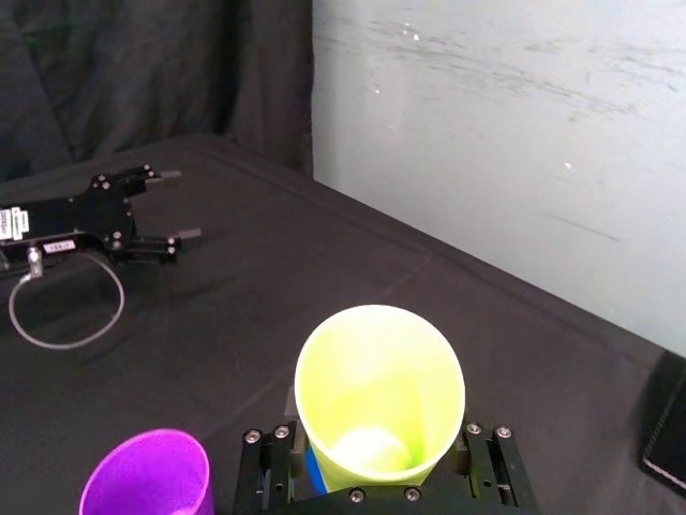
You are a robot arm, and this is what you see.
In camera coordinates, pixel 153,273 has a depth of 19.3 inches.
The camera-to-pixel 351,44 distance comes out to 33.8 inches.
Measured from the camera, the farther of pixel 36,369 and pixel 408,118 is pixel 408,118.
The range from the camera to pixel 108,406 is 13.8 inches.
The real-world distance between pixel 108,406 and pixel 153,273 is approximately 7.0 inches.
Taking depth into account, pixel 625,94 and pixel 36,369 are 29.8 inches apart.
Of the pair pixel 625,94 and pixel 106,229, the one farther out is pixel 625,94.
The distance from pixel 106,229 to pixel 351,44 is 27.2 inches.
